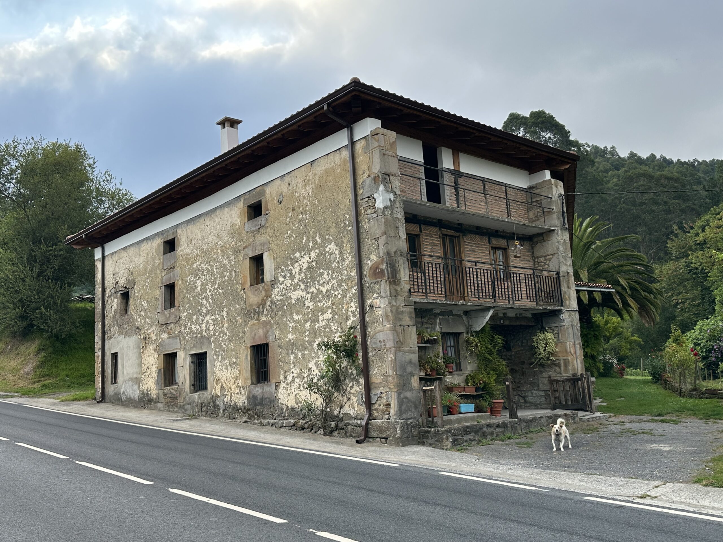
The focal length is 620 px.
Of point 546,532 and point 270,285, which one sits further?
point 270,285

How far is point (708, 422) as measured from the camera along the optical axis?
14430mm

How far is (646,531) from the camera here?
5961 millimetres

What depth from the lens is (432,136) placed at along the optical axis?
15.8 m

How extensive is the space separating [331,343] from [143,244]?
10.3 m

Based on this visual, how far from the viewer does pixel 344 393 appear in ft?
45.0

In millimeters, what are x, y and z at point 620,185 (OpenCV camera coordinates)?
(24146, -7952, 57438)

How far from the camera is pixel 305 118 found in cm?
1420

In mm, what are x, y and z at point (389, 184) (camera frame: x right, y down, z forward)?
(614, -1897, 13477)

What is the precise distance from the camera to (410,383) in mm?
12789

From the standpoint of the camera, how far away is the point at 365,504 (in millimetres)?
7074

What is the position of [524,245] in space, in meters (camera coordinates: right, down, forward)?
(4.94, -0.78, 18.73)

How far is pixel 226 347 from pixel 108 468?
7.96 metres

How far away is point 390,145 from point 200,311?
8190mm

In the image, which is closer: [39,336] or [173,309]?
[173,309]

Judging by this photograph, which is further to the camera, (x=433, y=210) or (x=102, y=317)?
(x=102, y=317)

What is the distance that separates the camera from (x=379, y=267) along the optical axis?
42.9 ft

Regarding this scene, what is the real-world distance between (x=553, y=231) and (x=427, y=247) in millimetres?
4793

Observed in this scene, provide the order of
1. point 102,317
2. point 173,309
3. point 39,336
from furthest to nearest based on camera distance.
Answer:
point 39,336 → point 102,317 → point 173,309

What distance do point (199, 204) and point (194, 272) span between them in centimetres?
208

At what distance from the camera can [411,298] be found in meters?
13.4

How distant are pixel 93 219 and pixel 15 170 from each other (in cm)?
543

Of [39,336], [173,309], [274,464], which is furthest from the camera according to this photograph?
[39,336]
